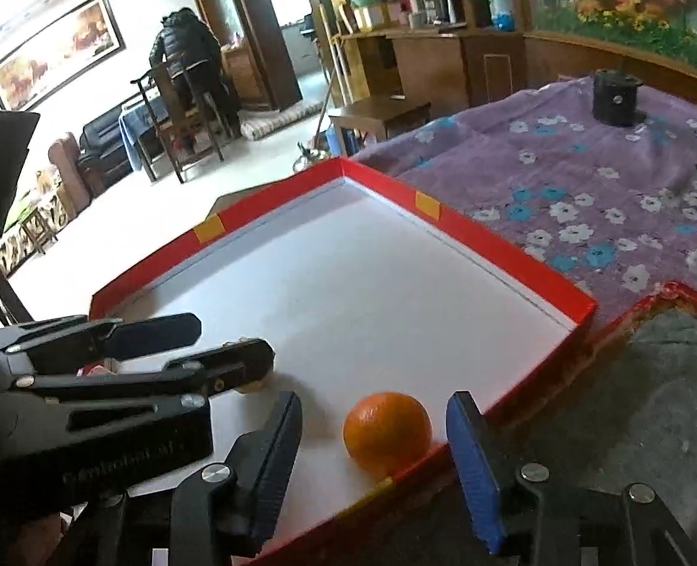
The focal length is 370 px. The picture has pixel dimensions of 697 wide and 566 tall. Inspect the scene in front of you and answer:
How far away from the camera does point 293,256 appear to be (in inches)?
10.72

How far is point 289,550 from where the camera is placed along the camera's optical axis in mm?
108

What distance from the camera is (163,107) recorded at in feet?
8.154

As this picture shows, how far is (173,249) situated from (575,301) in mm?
299

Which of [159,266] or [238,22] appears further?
[238,22]

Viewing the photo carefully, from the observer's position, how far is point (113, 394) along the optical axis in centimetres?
9.5

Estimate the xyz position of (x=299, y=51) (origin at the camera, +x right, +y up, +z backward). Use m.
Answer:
(-0.597, 2.706, -3.722)

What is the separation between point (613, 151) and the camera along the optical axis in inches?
11.54

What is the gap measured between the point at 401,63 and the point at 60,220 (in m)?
3.938

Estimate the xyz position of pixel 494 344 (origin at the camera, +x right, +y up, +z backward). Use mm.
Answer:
(74, -31, -177)

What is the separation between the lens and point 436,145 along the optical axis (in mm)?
358

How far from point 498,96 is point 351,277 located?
1.408m

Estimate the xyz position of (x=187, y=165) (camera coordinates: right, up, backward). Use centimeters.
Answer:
(-140.5, 103.7, -292.2)

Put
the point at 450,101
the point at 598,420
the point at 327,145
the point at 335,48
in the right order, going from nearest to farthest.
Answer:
1. the point at 598,420
2. the point at 450,101
3. the point at 335,48
4. the point at 327,145

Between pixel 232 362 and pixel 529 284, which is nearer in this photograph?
pixel 232 362

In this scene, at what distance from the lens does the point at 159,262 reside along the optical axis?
0.964 ft

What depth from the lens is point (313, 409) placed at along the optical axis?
0.175 meters

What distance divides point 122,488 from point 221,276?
21.9 centimetres

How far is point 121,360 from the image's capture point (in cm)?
15.5

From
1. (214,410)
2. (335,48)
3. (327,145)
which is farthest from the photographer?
(327,145)

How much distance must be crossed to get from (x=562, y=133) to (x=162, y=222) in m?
2.444

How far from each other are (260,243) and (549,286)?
0.219 metres

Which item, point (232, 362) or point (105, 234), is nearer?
point (232, 362)
